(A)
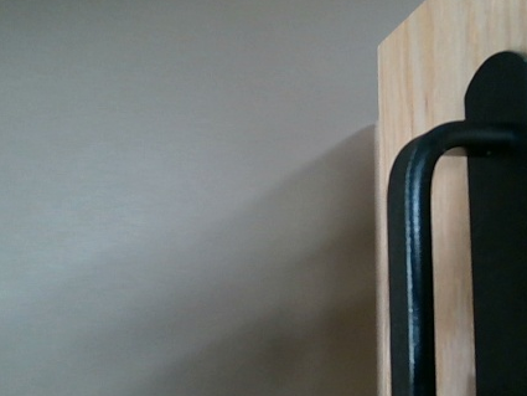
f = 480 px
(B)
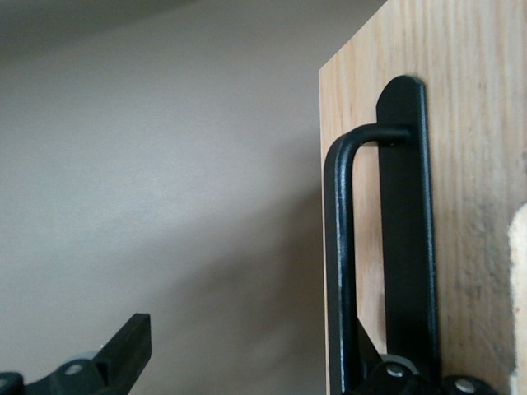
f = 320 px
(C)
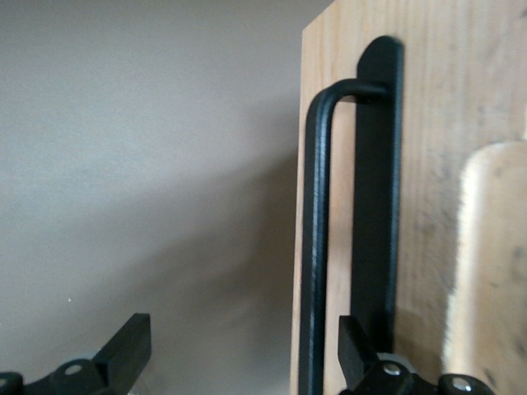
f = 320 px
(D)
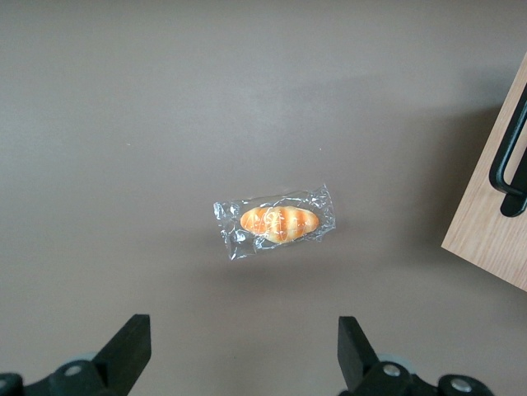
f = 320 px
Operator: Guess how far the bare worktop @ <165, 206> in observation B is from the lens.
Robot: 35.0cm
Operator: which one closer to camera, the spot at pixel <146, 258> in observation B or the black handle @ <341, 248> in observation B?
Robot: the black handle @ <341, 248> in observation B
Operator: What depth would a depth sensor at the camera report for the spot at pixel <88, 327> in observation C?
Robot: 33.0cm
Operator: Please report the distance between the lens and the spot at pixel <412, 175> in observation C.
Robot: 12.9cm
